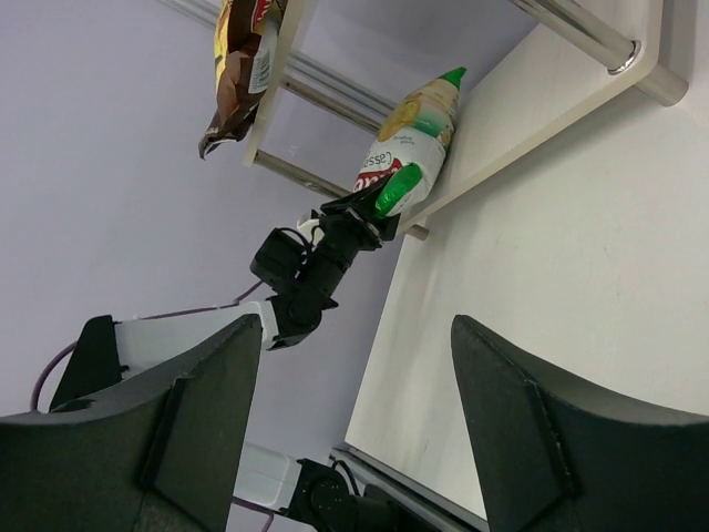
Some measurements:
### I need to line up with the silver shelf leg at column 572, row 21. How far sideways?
17.9cm to the right.

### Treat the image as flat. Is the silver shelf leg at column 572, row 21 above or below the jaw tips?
Above.

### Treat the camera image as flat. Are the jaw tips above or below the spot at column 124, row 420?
Above.

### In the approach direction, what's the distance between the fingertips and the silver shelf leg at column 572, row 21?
Around 30.3cm.

